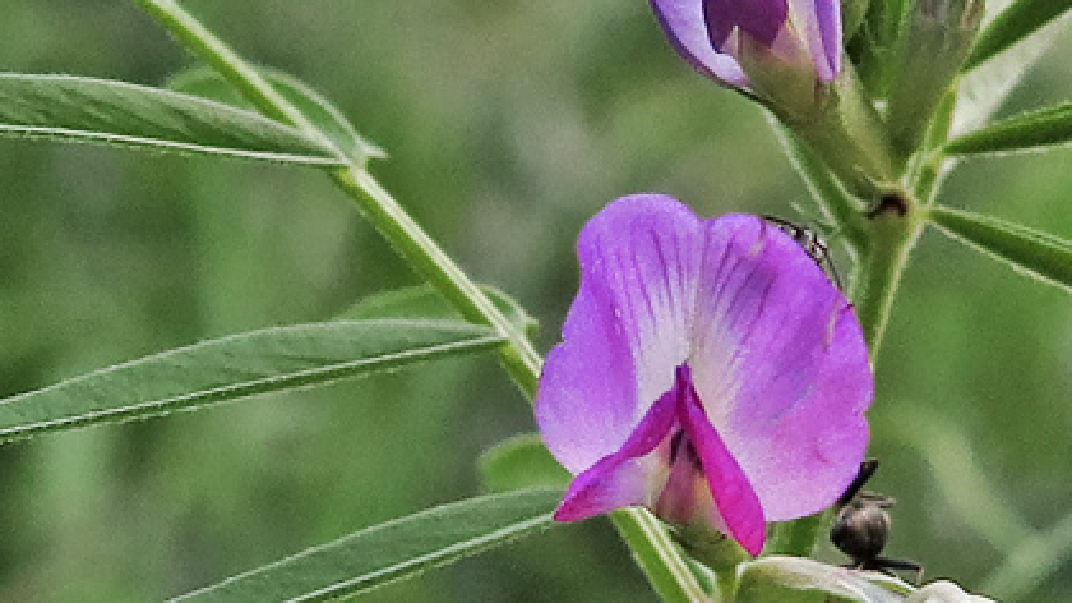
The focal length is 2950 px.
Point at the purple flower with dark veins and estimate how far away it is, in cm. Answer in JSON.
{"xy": [703, 374], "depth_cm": 13.8}
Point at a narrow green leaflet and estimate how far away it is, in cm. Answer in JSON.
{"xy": [312, 576], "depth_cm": 14.2}
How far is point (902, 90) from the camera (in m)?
0.145
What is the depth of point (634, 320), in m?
0.135
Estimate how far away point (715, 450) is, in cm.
13.4
